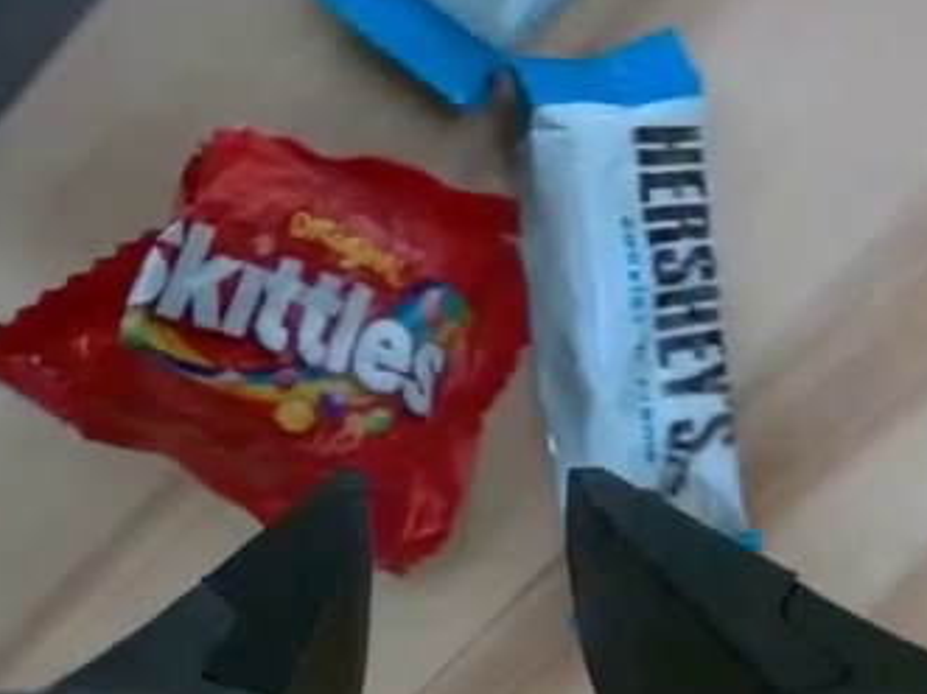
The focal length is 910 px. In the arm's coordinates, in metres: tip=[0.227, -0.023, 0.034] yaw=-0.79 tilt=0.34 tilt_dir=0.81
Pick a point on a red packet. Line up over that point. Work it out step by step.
Red packet: pixel (284, 340)
Going straight down, the gripper lands at: (456, 467)
Error right in the picture ≈ -0.025 m
Error up in the picture ≈ 0.020 m
Picture right, in the arm's axes = (cos(yaw), sin(yaw)) = (cos(-0.79), sin(-0.79)) = (0.704, -0.710)
Picture up, in the arm's axes = (-sin(yaw), cos(yaw)) = (0.710, 0.704)
Move = error right · picture right + error up · picture up = -0.025 · (0.704, -0.710) + 0.020 · (0.710, 0.704) = (-0.003, 0.032) m
New position = tip + move = (0.227, -0.023) + (-0.003, 0.032) = (0.224, 0.009) m
Length of the move = √((-0.003)² + 0.032²) = 0.032 m
Already lined up (within 0.02 m)? 0.032 ≥ 0.02, so no
